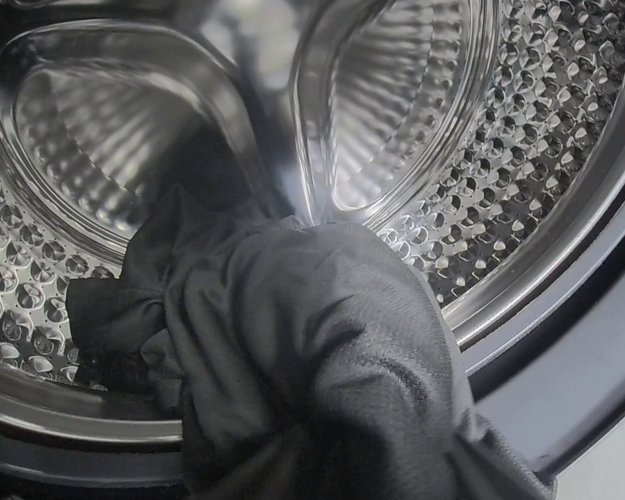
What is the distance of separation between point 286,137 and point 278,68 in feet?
0.200

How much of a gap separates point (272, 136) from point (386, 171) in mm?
143

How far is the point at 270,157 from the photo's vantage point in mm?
249

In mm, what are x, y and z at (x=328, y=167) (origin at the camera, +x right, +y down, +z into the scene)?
(15, -88, 280)

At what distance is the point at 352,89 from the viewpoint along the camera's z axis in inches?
9.11

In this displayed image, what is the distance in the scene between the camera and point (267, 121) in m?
0.224

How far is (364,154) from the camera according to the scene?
28.7 cm

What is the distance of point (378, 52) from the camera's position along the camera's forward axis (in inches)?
8.41

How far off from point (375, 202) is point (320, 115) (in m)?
0.133

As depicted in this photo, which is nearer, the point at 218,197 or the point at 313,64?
the point at 313,64

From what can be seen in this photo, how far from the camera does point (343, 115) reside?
247 millimetres

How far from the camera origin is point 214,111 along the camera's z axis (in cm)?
21.0

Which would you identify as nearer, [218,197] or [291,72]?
[291,72]

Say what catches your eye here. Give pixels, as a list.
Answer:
- garment (329, 381)
- steel drum (451, 69)

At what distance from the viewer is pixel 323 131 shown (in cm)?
24.9

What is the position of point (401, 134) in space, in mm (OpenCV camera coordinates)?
(97, -136, 283)

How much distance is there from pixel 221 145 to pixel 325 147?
99 mm
